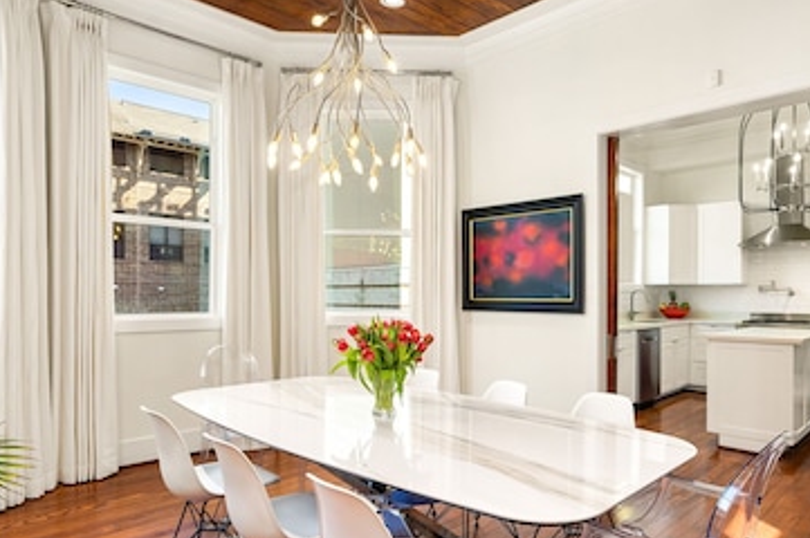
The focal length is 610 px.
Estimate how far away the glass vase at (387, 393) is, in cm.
233.4
